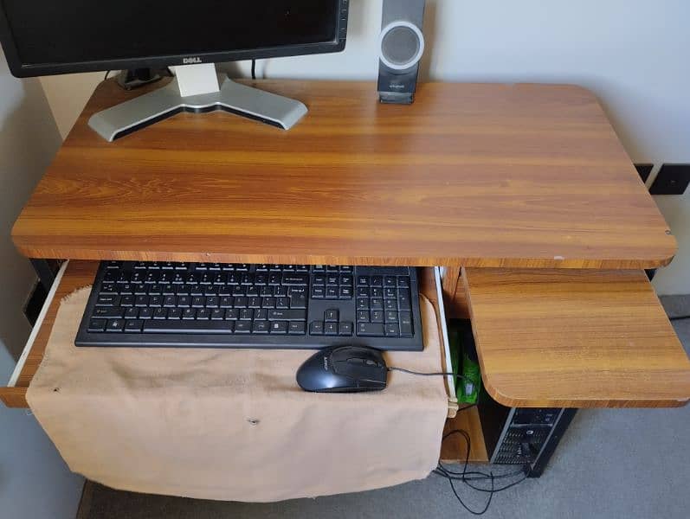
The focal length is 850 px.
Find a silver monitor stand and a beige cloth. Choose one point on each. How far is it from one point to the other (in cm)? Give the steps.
Silver monitor stand: pixel (196, 99), depth ~ 130.2 cm
Beige cloth: pixel (231, 419), depth ~ 110.5 cm
Difference in the image plane ~ 46.3 cm
Depth difference = 130.2 - 110.5 = 19.7 cm
Straight-line distance = sqrt(difference in the image plane**2 + depth difference**2) = sqrt(46.3**2 + 19.7**2) = 50.3 cm
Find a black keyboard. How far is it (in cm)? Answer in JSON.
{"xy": [251, 305], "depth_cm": 114.5}
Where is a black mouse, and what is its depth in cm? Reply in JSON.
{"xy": [344, 370], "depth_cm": 107.1}
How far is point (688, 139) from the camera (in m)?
1.506
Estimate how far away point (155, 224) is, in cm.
110.6
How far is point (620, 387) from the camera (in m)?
1.015
